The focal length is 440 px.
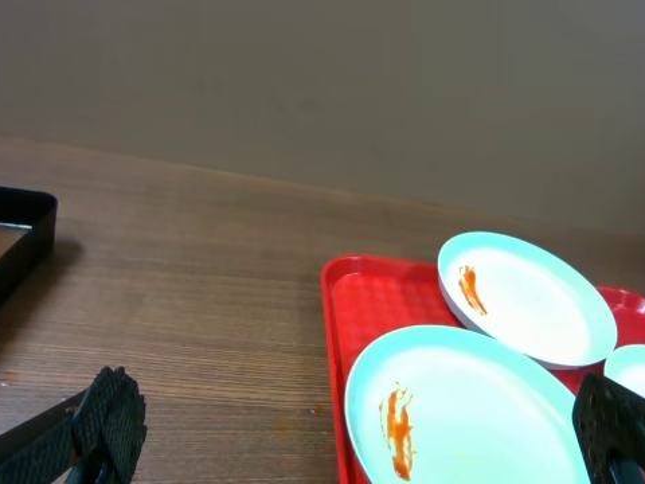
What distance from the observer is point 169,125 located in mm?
573

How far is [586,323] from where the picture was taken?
1.361ft

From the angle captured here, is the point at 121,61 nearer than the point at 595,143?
Yes

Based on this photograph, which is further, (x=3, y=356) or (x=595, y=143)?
(x=595, y=143)

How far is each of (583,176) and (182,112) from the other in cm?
57.5

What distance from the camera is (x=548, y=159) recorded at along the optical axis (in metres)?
0.606

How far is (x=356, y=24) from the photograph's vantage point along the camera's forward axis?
512 millimetres

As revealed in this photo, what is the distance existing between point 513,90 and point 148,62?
0.458 meters

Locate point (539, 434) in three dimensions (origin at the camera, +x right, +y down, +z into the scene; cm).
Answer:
(15.6, 13.9, 30.0)

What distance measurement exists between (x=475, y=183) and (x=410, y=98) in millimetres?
162

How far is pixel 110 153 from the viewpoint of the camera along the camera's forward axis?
581mm

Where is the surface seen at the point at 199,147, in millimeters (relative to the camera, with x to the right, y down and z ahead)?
(-160, -125, 589)

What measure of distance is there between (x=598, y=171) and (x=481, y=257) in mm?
302

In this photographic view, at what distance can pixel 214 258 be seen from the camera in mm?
423

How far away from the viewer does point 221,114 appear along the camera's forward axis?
56.7 centimetres

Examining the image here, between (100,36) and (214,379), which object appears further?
(100,36)

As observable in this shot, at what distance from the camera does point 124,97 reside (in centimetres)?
55.4

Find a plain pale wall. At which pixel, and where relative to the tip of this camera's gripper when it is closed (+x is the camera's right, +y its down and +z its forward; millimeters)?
(358, 81), offset (39, -236, 451)
